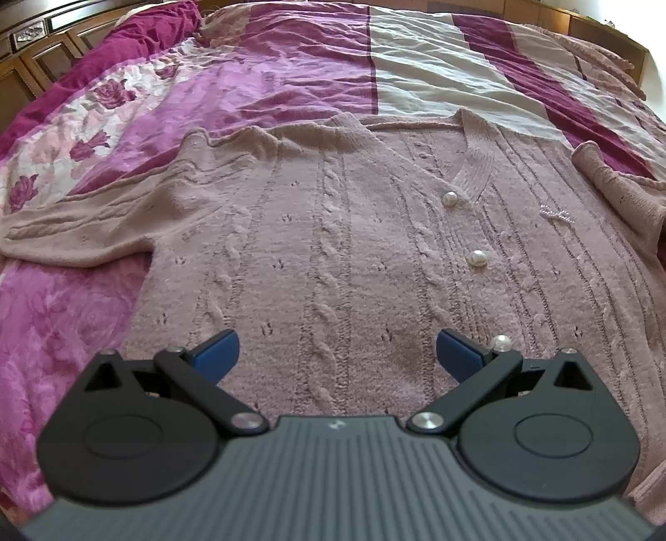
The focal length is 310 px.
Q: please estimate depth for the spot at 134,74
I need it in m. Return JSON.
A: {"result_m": 0.587}
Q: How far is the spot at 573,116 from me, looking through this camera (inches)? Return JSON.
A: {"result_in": 15.8}
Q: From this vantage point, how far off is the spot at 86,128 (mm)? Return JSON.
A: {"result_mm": 431}
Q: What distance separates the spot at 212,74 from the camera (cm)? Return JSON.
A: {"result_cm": 56.8}
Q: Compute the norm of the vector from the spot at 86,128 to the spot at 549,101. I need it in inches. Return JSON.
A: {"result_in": 35.9}
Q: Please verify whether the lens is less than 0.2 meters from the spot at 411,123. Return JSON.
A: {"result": false}
